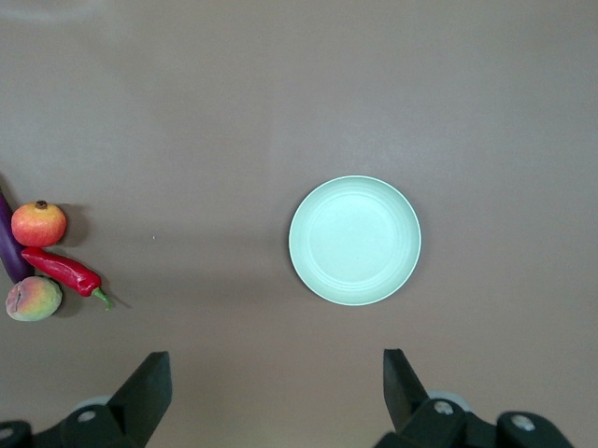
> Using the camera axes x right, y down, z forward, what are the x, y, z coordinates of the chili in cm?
[-41.7, 7.9, 62.8]
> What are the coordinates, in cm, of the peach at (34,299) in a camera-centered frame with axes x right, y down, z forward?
[-46.7, 12.9, 62.6]
